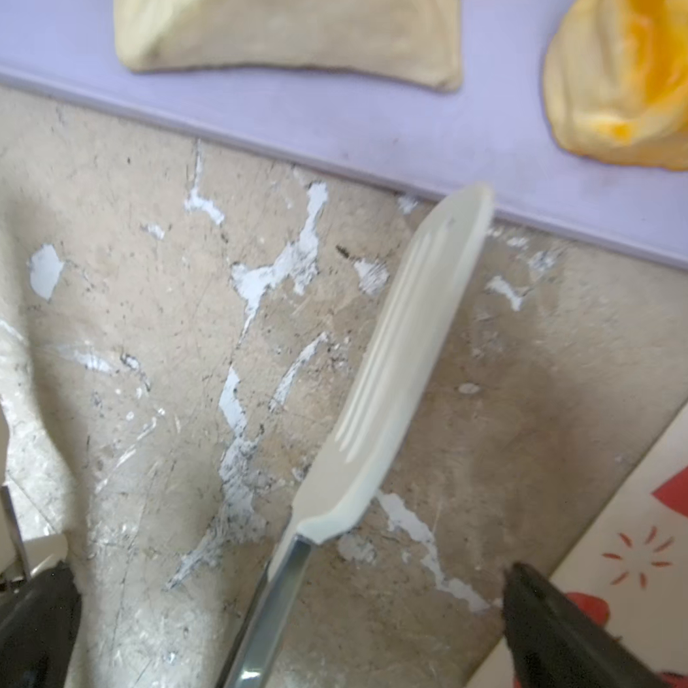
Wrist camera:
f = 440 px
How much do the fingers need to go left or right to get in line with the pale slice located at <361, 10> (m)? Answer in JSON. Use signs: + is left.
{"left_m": -0.025}
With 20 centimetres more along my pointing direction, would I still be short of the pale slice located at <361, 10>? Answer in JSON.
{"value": false}
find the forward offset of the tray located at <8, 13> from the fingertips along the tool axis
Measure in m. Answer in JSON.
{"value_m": 0.130}
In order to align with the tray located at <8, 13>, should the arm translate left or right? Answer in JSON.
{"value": "left"}
